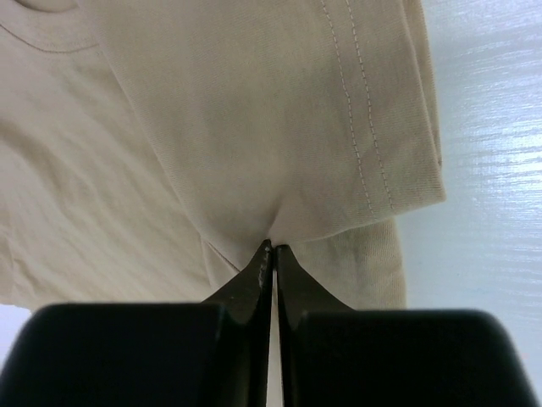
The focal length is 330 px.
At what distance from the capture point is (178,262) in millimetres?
187

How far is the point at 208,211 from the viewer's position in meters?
0.150

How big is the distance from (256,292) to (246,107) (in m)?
0.073

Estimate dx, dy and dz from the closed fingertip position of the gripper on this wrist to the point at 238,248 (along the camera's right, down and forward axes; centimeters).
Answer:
(-1.6, 0.2, 0.6)

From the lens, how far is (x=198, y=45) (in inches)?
4.93

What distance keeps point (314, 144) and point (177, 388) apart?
10.3 centimetres

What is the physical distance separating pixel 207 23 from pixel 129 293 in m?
0.177

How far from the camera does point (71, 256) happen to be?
22.8 cm

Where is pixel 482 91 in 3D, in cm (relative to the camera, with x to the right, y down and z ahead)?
(6.5, -3.5, 10.3)

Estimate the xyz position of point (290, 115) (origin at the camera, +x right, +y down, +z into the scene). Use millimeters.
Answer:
(6, -33, 122)

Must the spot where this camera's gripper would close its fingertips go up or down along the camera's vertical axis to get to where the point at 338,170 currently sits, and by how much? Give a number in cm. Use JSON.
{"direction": "up", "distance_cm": 3.1}

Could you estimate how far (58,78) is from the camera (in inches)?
6.51

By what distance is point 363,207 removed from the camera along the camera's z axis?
0.121 metres

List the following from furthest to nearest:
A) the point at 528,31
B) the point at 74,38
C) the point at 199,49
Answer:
the point at 74,38, the point at 199,49, the point at 528,31

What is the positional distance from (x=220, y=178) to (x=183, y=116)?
3.0cm

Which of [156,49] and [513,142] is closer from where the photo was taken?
[513,142]

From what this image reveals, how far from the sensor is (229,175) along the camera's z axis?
0.141m

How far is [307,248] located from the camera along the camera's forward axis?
0.469 ft

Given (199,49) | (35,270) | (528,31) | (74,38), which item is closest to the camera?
(528,31)

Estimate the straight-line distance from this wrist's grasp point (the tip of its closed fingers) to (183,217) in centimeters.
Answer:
5.3

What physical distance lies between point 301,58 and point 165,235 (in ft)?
0.389

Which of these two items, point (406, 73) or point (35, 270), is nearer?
point (406, 73)

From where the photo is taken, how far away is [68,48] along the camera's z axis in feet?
0.503

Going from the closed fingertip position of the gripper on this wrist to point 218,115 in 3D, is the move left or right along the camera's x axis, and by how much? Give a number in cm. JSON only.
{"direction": "left", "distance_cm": 2.1}

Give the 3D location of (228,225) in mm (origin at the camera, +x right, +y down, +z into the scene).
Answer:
(-21, 9, 150)

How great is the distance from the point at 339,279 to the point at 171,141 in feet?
0.308

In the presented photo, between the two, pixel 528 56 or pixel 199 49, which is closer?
pixel 528 56
